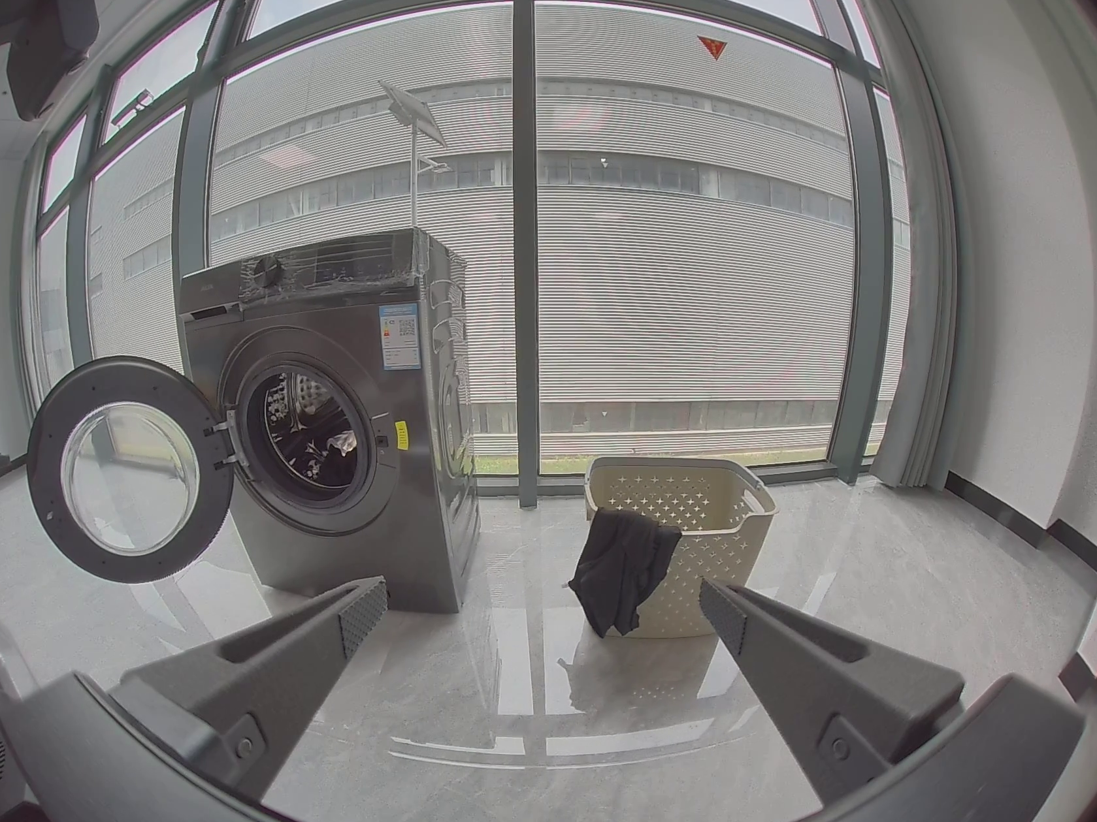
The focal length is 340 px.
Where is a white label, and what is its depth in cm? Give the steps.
Location: (400, 318)
Opposite edges: (398, 304), (401, 369)
Size in the image = sqrt((401 - 398)**2 + (369 - 304)**2) = 65 px
Real size ~ 11.0 cm
Distance = focal length * real size / size in the image = 340 * 11.0 / 65 = 57.5 cm
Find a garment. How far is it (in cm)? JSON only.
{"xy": [626, 555], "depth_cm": 54.6}
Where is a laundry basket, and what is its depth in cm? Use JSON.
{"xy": [722, 506], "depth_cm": 76.4}
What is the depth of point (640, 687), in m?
0.546
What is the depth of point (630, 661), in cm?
61.1
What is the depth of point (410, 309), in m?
0.533
